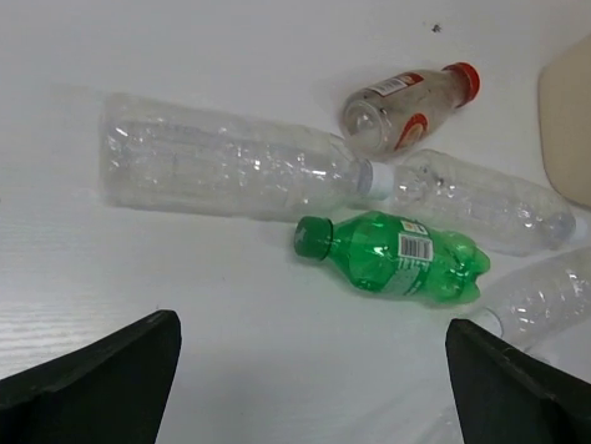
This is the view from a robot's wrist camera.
From this vantage point, how far off is the green bottle at pixel (389, 255)? Tell me briefly. -> About 35.5 cm.
Determine the left-right offset of the green bottle at pixel (389, 255) from the fingertips. Tell me briefly. -> 4.8 cm right, approximately.
